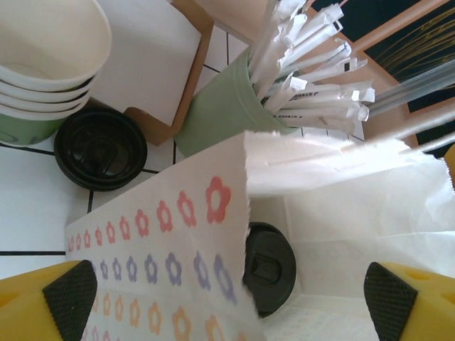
The takeout coffee @ (269, 266) appears at a camera distance of 26.8 cm.
To reach the takeout coffee @ (269, 266), the hand has to go right.
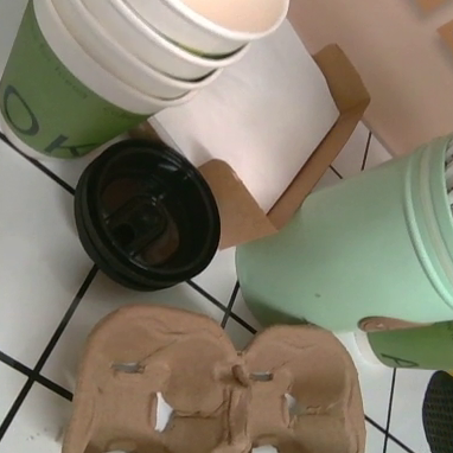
The brown pulp cup carrier appears at a camera distance of 26.7 cm.
To reach the loose black lid, the hand has to go left.
